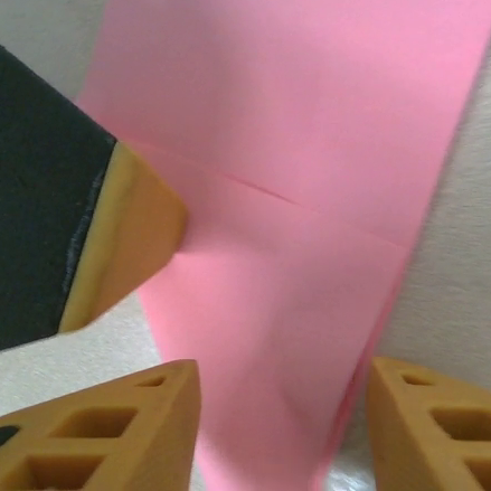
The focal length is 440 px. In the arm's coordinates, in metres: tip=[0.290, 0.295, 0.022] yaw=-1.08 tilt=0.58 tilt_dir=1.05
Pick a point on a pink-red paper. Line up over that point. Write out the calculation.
Pink-red paper: at (292, 87)
Going straight down, the gripper lands at: (299, 365)
Error right in the image ≈ 0.000 m
Error up in the image ≈ 0.065 m
Image right, in the arm's axes = (cos(yaw), sin(yaw)) = (cos(-1.08), sin(-1.08)) = (0.471, -0.882)
Image up, in the arm's axes = (-sin(yaw), cos(yaw)) = (0.882, 0.471)
Move = error right × image right + error up × image up = 0.000 × (0.471, -0.882) + 0.065 × (0.882, 0.471) = (0.057, 0.031) m
Target = tip + move = (0.290, 0.295) + (0.057, 0.031) = (0.347, 0.326) m
Distance to move = √(0.057² + 0.031²) = 0.065 m
Lined up before moving (within 0.02 m)? 0.065 ≥ 0.02, so no
